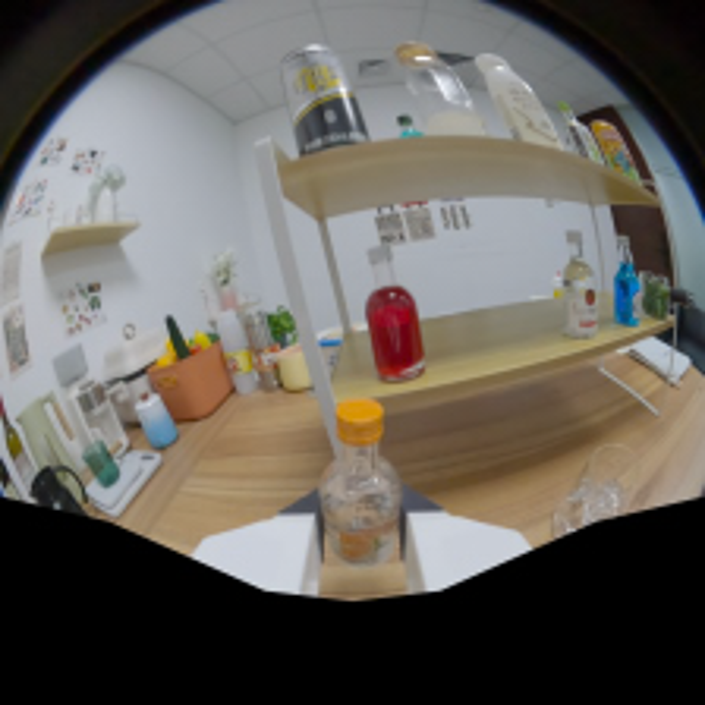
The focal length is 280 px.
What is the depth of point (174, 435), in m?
0.492
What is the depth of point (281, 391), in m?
0.649
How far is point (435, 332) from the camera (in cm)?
30.0
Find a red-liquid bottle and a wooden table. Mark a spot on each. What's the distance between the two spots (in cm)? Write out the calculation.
Red-liquid bottle: pixel (394, 335), depth ≈ 18.9 cm
Wooden table: pixel (253, 457), depth ≈ 40.8 cm
Difference across the image ≈ 26.5 cm
Depth difference = 40.8 - 18.9 = 21.9 cm
Distance = sqrt(difference across the image^2 + depth difference^2) = sqrt(26.5^2 + 21.9^2) = 34.4 cm
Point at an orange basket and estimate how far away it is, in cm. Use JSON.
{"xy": [193, 382], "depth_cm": 54.9}
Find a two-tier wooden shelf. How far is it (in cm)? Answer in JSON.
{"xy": [473, 360], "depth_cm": 20.7}
